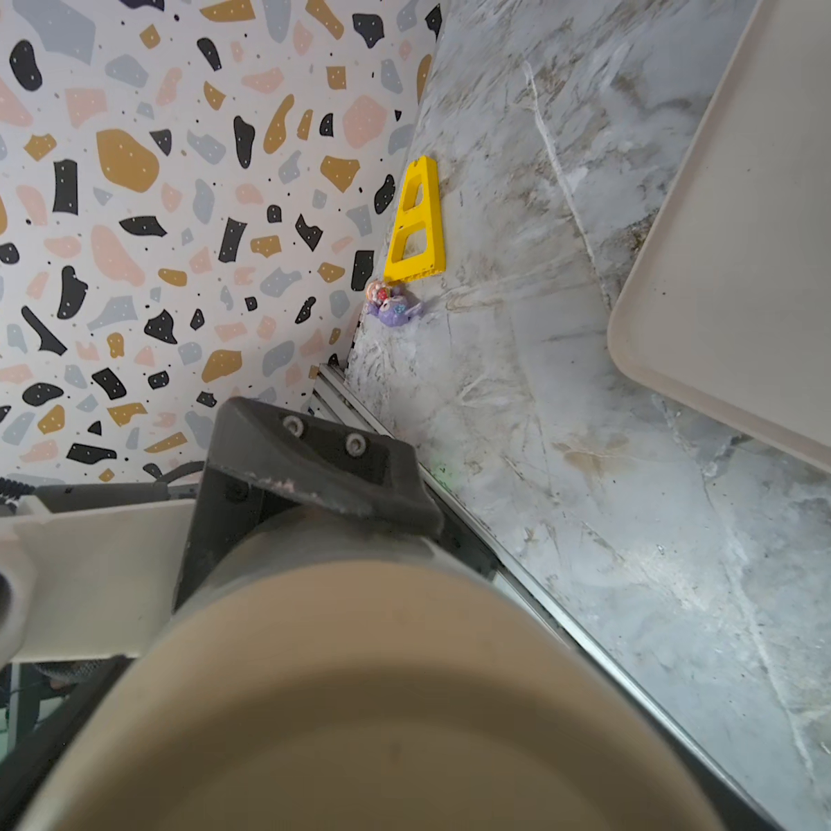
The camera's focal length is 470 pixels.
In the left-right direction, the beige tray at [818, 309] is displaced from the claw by 24 cm right.
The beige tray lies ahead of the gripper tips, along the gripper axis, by 17 cm.
